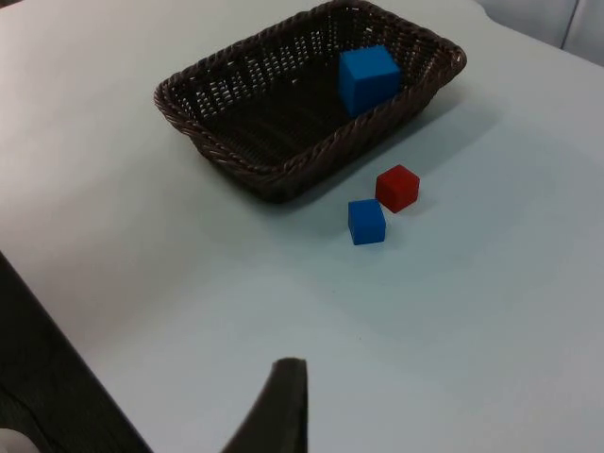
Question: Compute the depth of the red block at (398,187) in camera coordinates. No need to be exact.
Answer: 53 cm

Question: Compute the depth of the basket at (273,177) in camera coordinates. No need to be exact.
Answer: 49 cm

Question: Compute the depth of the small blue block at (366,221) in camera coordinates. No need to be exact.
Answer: 51 cm

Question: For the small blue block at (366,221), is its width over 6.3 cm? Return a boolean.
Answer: False

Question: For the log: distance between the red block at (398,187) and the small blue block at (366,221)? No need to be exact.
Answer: 5 cm

